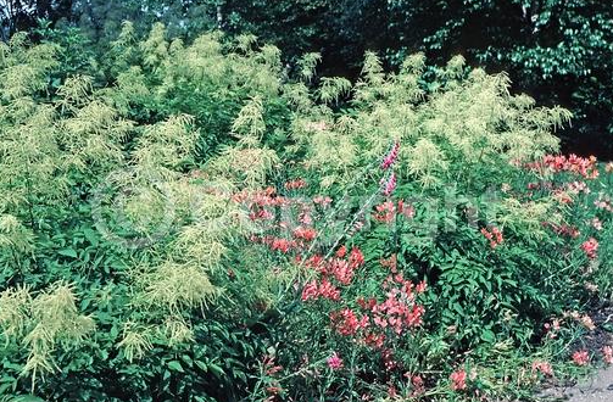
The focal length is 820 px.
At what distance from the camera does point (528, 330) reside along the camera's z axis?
4.63 meters

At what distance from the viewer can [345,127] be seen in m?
5.44

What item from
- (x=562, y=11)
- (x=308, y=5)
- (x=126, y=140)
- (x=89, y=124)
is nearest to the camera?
(x=89, y=124)

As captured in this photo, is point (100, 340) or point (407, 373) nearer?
point (100, 340)

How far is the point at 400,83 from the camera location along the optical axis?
622 cm

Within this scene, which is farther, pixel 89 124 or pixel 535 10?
pixel 535 10

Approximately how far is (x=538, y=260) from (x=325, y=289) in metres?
1.44

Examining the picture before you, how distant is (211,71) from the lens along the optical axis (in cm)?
612

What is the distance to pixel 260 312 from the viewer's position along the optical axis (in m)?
3.50

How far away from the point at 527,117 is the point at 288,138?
170 cm

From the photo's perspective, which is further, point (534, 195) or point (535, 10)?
point (535, 10)

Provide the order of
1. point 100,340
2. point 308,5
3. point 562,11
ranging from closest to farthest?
1. point 100,340
2. point 562,11
3. point 308,5

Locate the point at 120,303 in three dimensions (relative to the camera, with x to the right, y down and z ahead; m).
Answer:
(-0.68, 0.37, 2.95)

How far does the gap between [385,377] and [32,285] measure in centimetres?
204

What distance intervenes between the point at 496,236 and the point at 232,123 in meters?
2.14

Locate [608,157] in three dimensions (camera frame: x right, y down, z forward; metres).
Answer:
(4.73, -0.68, 12.81)

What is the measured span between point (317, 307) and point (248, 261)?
555mm

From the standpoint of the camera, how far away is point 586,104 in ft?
39.2

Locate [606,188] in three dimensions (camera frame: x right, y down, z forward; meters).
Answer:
(2.22, -0.09, 6.06)

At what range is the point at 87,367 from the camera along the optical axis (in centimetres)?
267

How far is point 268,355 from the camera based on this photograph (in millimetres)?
3460

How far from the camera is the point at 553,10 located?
10.8 metres

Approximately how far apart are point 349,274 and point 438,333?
696mm
